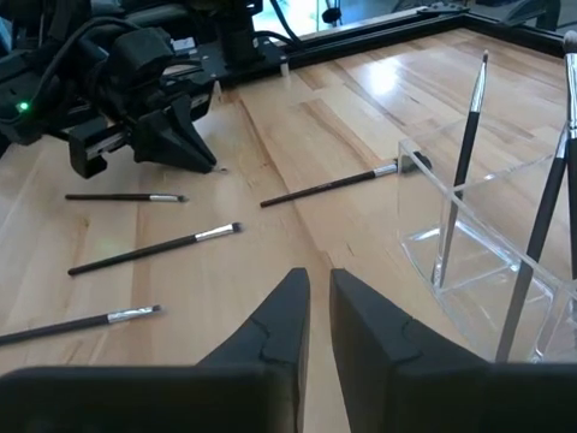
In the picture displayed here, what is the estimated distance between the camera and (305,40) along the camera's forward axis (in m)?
0.647

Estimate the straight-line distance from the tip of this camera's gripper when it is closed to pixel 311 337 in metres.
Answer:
0.131

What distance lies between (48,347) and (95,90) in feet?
0.769

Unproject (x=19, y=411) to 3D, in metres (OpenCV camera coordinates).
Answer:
(-0.025, 0.018, 0.035)

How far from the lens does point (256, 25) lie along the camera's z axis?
0.627 metres

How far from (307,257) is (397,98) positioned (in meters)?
0.279

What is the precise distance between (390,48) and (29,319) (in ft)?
1.929

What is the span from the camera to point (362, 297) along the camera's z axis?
0.280ft

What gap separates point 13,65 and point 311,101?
0.318m

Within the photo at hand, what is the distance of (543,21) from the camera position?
1.866 ft

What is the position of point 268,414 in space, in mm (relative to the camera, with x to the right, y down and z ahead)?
(-2, 18, 36)

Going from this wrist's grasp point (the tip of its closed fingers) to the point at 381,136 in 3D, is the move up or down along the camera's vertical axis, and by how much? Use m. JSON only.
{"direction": "up", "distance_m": 0.101}

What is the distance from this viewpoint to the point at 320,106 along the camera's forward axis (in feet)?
1.585

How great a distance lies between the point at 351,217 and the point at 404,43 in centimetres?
43.6

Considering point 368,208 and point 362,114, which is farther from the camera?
point 362,114

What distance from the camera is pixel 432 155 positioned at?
36.0 cm

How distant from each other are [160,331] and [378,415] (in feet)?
0.687

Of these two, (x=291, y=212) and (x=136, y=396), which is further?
(x=291, y=212)

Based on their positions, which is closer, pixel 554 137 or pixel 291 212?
pixel 291 212

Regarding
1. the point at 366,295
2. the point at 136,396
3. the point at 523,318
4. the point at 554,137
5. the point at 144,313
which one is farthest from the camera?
the point at 554,137

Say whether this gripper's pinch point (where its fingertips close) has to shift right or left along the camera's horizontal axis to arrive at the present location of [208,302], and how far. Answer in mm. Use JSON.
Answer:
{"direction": "left", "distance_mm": 63}

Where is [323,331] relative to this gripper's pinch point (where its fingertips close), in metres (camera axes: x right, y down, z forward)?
(0.012, 0.049, 0.123)

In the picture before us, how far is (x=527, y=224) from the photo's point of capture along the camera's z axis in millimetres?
276

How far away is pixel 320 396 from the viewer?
0.202 m

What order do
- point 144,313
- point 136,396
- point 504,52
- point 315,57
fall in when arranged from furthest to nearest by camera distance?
point 315,57, point 504,52, point 144,313, point 136,396

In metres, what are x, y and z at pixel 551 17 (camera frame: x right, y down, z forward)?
(0.382, -0.289, 0.568)

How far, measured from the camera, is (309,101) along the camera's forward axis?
498mm
